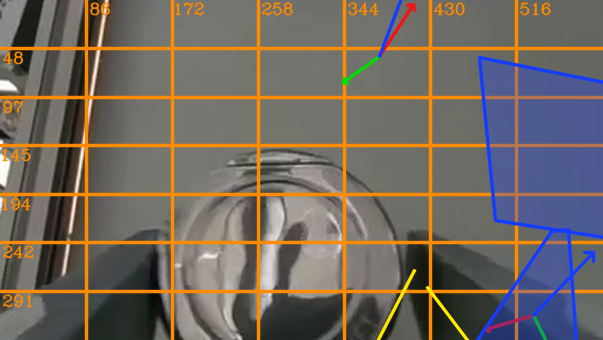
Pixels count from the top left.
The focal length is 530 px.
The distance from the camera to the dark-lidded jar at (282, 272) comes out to 9 cm.
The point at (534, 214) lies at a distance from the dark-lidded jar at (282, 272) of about 13 cm.
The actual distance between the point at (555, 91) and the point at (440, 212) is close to 7 cm.
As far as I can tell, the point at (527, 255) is 19 cm from the camera.
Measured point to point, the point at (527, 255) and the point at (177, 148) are 14 cm apart.
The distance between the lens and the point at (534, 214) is 20 cm.
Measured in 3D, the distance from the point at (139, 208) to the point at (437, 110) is 12 cm.
